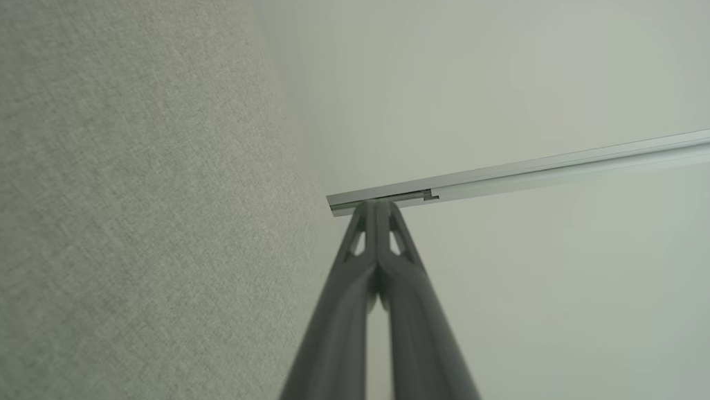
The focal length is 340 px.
<question>The table at column 82, row 226 closer than 90 millimeters to the lens?</question>
<answer>No.</answer>
<question>At what distance from the camera does the surface at column 654, row 19 appear in mm?</question>
<answer>~525 millimeters.</answer>
<question>what depth is the surface at column 138, row 398 at
In mm, please.</question>
<answer>~174 millimeters.</answer>
<question>I need to know if the surface at column 430, row 137 is closer than 2000 millimeters to the camera.</question>
<answer>Yes.</answer>
<question>From where this photo was taken, how far away is the surface at column 648, row 389 in mm?</question>
<answer>~955 millimeters.</answer>
<question>From the camera's point of view, is the surface at column 210, row 3 or the surface at column 365, row 80 farther away?</question>
<answer>The surface at column 365, row 80.</answer>
<question>From the viewpoint of this shot, is the surface at column 596, row 75 under 1000 millimeters away?</question>
<answer>Yes.</answer>
